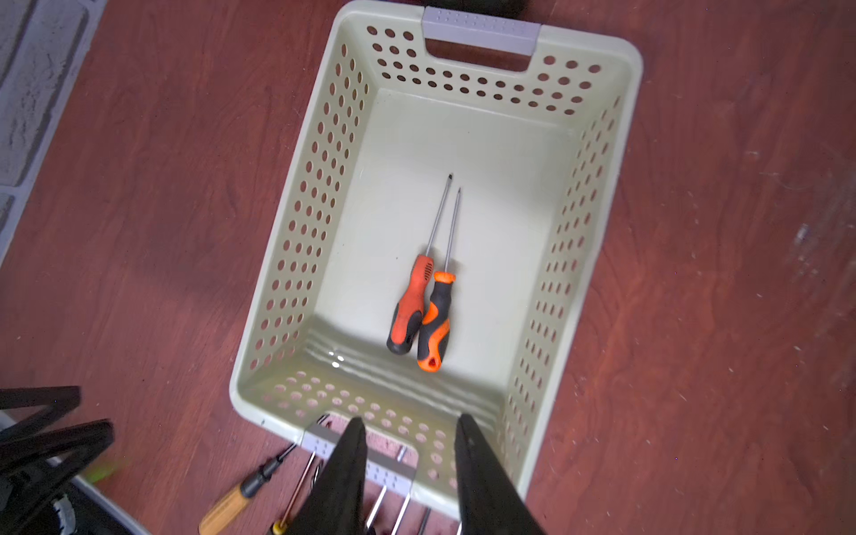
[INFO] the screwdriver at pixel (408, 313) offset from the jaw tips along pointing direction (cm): 15.1
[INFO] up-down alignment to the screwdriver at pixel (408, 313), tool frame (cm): down: 6.7
